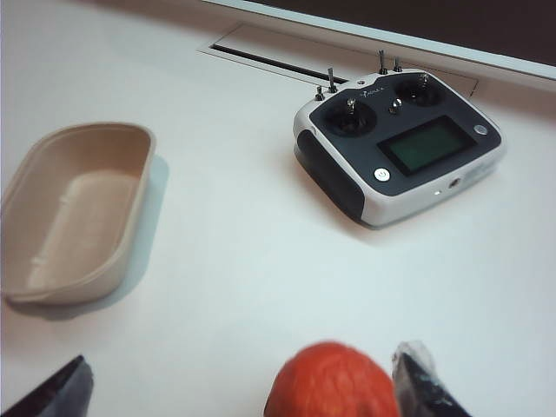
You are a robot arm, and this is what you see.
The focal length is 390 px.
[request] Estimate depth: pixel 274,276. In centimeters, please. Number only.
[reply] 32.1
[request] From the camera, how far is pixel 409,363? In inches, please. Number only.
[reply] 3.6
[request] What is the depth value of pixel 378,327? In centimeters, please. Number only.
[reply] 29.0
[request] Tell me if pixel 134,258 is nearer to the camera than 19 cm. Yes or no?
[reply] no
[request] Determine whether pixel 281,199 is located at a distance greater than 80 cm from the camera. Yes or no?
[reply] no
